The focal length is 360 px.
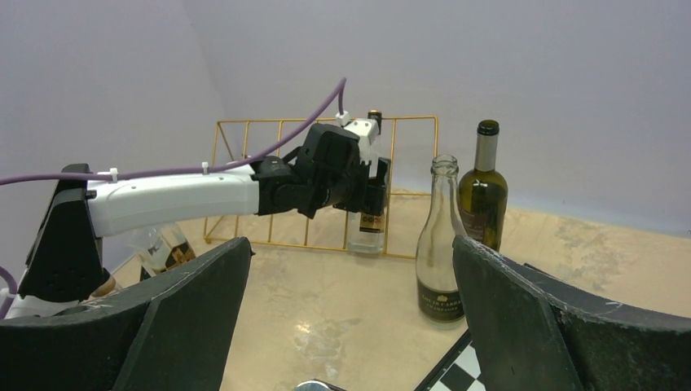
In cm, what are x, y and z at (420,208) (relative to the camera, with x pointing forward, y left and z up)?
(79.9, -15.3, -1.9)

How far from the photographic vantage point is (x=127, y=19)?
30.23 inches

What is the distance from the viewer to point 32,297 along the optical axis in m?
0.36

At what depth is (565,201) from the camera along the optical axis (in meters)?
0.73

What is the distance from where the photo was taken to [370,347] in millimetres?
562

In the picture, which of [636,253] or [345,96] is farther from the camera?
[345,96]

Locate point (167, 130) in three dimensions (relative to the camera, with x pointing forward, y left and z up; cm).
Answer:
(90.3, 47.5, 17.9)

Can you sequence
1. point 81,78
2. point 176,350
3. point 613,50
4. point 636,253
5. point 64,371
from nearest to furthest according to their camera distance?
1. point 64,371
2. point 176,350
3. point 613,50
4. point 636,253
5. point 81,78

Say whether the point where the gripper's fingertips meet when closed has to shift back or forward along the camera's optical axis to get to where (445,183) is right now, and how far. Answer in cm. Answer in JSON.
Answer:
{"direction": "forward", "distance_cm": 26.3}

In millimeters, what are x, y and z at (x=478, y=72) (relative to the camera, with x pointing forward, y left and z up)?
(666, -239, 243)

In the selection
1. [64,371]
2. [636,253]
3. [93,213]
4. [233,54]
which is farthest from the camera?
[233,54]

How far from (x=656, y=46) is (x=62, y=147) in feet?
3.50

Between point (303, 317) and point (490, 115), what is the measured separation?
0.53 metres

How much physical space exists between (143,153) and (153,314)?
3.001 feet

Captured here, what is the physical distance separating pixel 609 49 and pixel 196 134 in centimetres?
95.1

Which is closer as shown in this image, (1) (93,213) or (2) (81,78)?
(1) (93,213)

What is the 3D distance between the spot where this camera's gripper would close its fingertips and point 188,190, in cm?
31.5

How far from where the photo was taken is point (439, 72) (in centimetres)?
70.0

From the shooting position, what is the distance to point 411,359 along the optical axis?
538 mm

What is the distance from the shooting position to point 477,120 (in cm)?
72.1

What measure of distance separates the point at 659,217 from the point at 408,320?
522mm

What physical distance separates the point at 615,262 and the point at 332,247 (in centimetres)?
52.3

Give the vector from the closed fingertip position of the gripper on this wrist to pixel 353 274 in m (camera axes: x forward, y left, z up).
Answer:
(0.536, -0.004, -0.116)

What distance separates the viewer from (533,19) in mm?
578

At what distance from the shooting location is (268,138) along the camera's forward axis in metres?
1.05

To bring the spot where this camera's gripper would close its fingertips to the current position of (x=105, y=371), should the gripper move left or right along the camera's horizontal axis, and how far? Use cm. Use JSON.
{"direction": "left", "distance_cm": 4.6}

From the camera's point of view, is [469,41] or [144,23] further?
[144,23]
